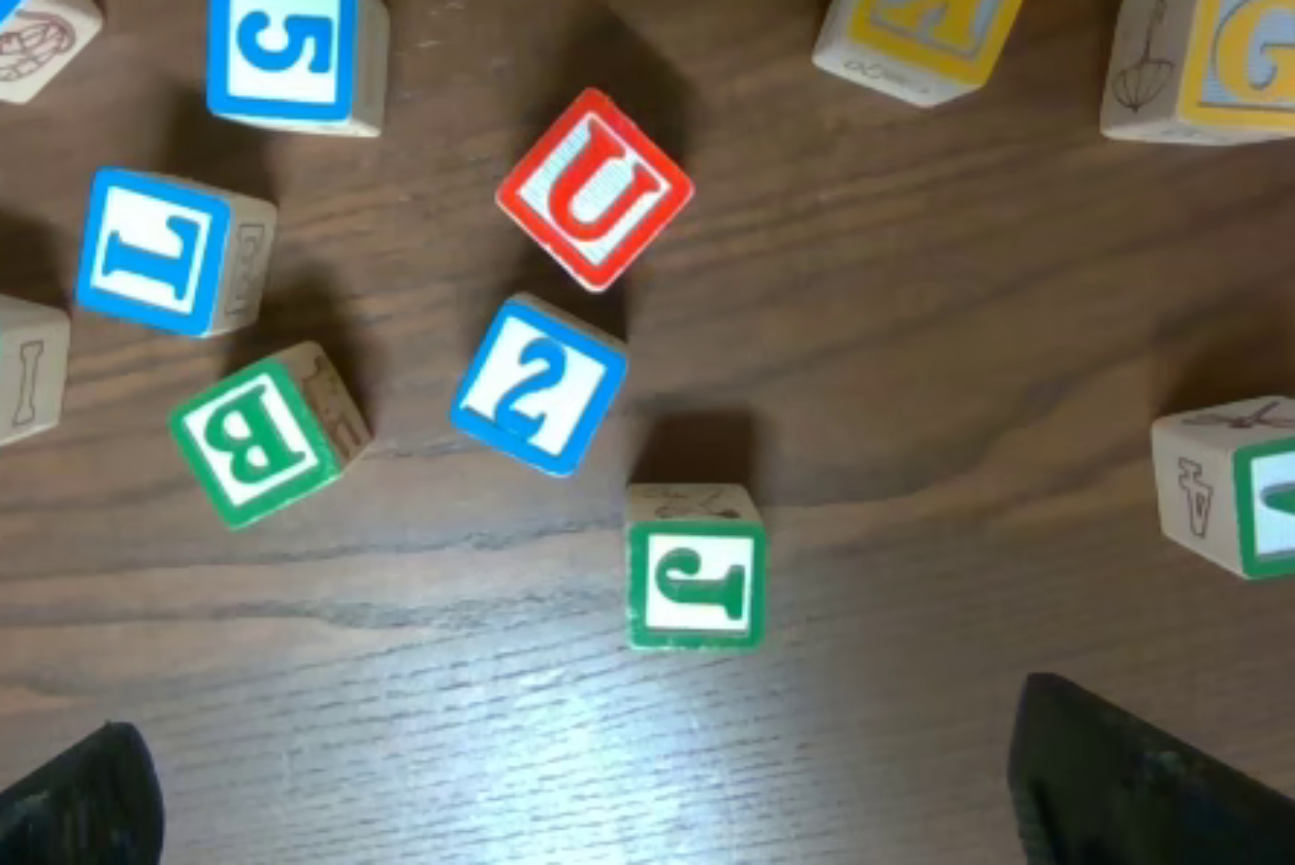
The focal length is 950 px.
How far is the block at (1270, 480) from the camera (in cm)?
21.0
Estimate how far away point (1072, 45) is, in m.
0.21
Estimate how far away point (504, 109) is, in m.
0.22
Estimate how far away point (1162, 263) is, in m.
0.22
